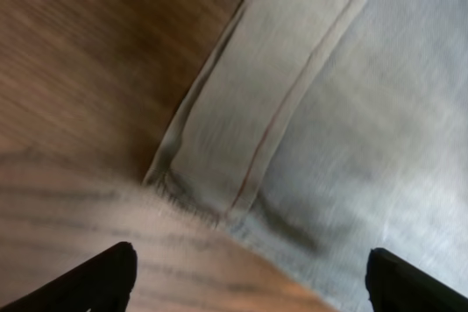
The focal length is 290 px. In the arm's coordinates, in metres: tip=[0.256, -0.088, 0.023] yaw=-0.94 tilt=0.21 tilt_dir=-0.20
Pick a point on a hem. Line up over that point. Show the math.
Hem: pixel (243, 114)
Going straight down, the gripper lands at: (239, 210)
Gap right in the picture ≈ 0.001 m
Gap up in the picture ≈ 0.044 m
Picture right, in the arm's axes = (cos(yaw), sin(yaw)) = (cos(-0.94), sin(-0.94)) = (0.590, -0.808)
Picture up, in the arm's axes = (-sin(yaw), cos(yaw)) = (0.808, 0.590)
Move = gap right × picture right + gap up × picture up = 0.001 × (0.590, -0.808) + 0.044 × (0.808, 0.590) = (0.036, 0.025) m
Goal = tip + move = (0.256, -0.088) + (0.036, 0.025) = (0.292, -0.063) m
Distance to move = √(0.036² + 0.025²) = 0.044 m
Lined up already (within 0.02 m)? 0.044 ≥ 0.02, so no
